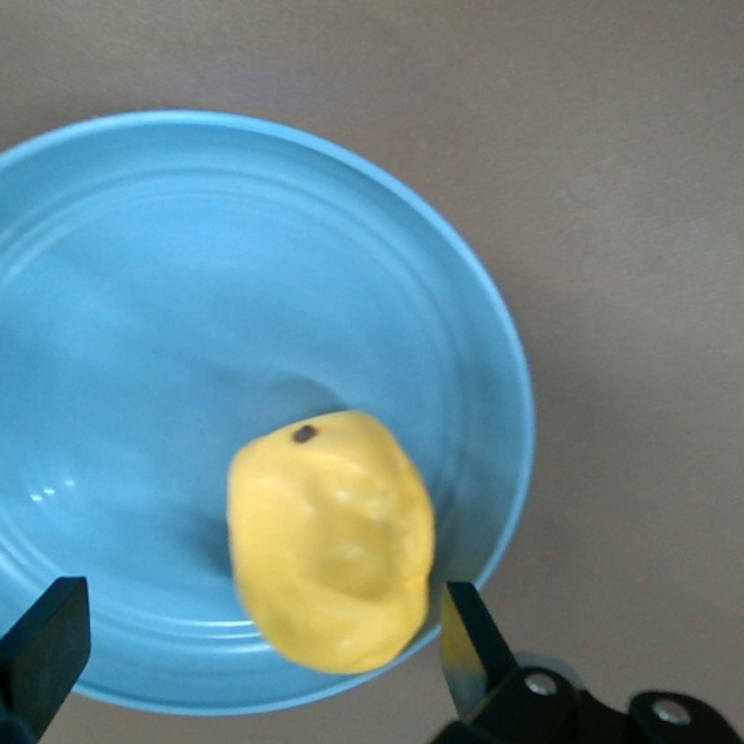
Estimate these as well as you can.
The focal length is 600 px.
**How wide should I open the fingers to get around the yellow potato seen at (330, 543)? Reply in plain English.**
Close to 6.0 cm.

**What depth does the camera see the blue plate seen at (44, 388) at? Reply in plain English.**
Close to 18.4 cm.

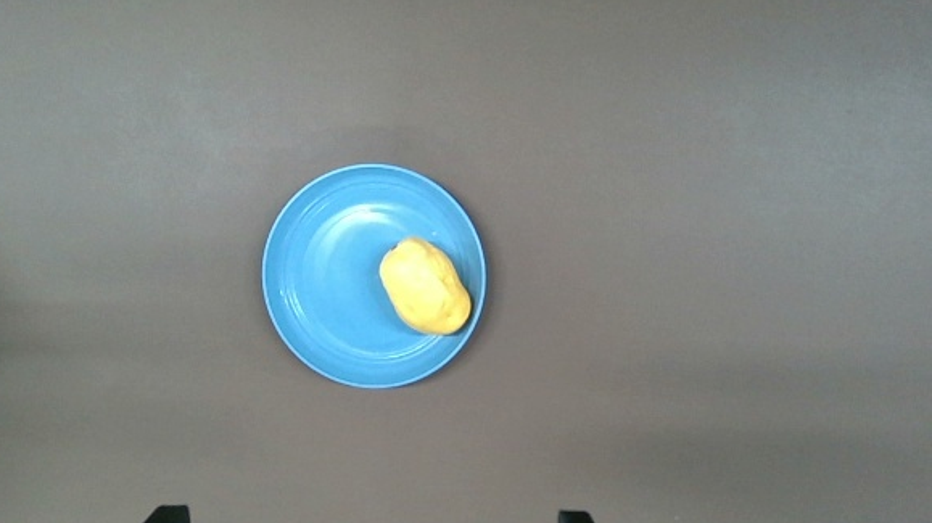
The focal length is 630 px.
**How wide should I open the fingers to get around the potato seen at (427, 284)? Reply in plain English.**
Close to 6.1 cm.

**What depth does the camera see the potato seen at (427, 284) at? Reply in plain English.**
Close to 52.1 cm.

